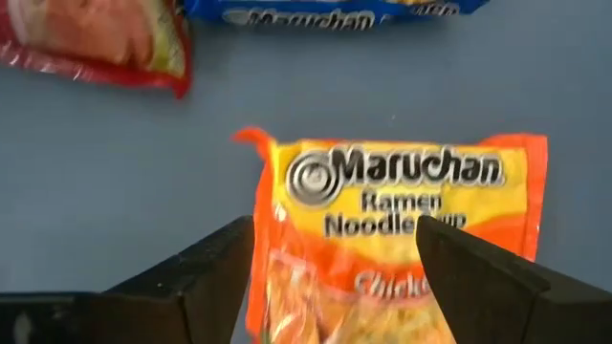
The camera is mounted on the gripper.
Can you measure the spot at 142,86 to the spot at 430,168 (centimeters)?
roughly 12.7 centimeters

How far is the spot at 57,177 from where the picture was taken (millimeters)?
roughly 138 millimeters

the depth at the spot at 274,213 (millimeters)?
roughly 124 millimeters

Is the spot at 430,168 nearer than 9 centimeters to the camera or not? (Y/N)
N

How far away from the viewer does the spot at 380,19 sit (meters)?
roughly 0.141 meters

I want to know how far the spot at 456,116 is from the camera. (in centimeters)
roughly 16.2 centimeters

